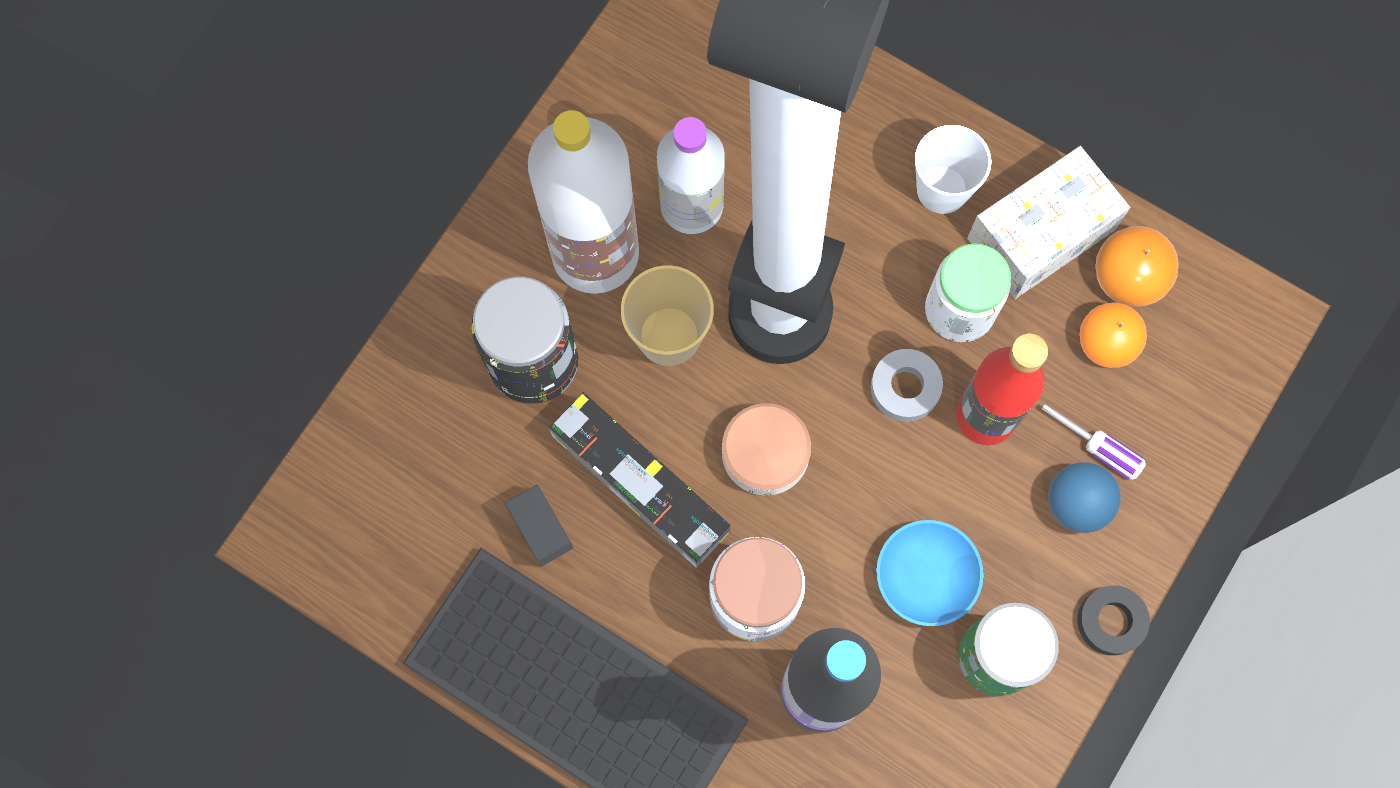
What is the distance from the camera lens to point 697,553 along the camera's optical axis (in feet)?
5.218

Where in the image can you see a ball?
(1084, 497)

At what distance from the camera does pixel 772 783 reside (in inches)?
62.01

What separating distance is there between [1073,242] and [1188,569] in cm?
104.7

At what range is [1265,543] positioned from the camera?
2.410 meters

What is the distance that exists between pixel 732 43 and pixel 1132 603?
850 millimetres

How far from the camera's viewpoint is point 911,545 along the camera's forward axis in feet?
5.328

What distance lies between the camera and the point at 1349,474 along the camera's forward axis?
100.90 inches

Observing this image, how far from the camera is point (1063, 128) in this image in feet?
8.873

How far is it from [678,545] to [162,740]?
3.994 ft

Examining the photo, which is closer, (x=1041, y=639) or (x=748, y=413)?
(x=1041, y=639)

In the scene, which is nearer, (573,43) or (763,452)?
(763,452)

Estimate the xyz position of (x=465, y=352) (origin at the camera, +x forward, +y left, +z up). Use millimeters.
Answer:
(1680, 232, 41)

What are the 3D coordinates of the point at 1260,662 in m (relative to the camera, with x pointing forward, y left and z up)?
(2.045, -0.674, -0.323)

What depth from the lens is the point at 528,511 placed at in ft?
5.262

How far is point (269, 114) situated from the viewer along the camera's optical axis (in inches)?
106.93

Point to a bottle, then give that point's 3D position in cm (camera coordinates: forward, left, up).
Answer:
(830, 680), at (134.3, -10.3, -22.6)

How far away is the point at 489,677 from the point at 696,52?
2.197 feet

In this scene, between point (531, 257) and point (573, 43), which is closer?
point (531, 257)
